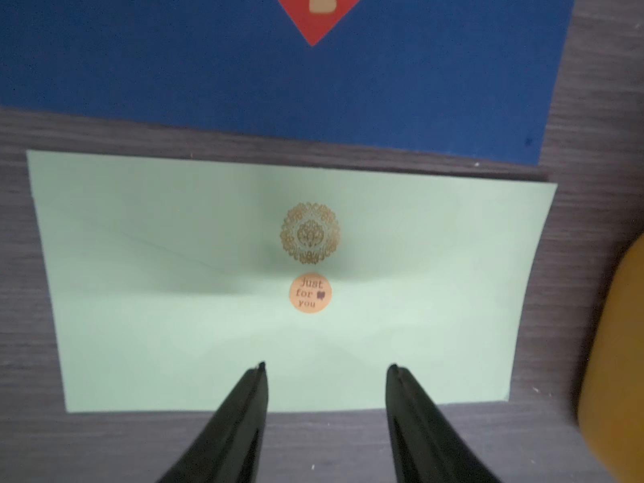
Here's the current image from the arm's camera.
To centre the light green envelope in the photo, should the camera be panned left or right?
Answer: Left.
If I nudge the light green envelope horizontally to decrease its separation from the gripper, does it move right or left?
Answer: Right.
